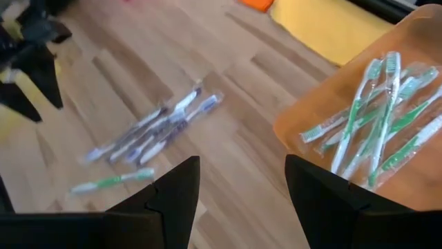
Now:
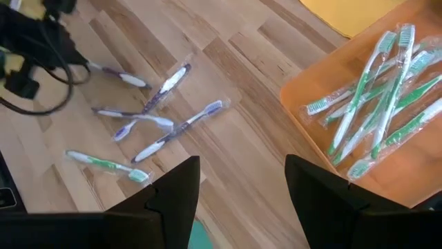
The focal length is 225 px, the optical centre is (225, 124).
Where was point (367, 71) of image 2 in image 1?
[358, 98]
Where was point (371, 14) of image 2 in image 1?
[357, 42]
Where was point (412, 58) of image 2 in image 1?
[400, 84]
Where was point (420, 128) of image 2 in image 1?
[415, 152]
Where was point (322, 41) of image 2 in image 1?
[313, 69]
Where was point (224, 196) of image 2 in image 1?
[225, 227]
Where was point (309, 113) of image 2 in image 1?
[305, 141]
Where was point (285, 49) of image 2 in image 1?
[278, 79]
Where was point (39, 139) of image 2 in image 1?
[44, 175]
